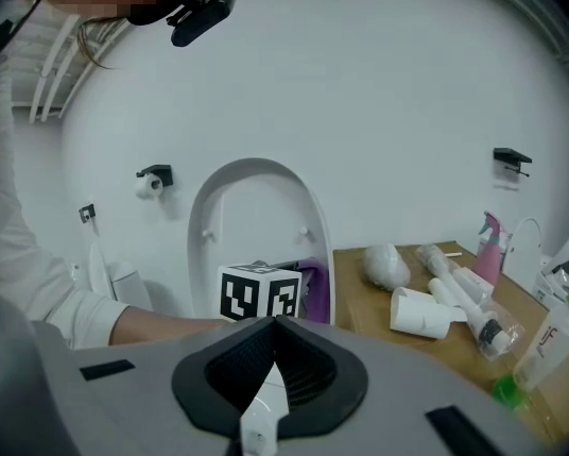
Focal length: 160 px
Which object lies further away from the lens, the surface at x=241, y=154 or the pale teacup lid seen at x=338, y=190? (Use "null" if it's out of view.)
null
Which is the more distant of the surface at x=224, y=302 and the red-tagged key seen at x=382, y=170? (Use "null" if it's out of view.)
null
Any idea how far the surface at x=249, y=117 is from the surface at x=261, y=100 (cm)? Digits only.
7.9
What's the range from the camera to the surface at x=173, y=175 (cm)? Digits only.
65.9
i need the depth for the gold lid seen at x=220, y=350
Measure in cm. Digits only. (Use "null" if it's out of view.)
null
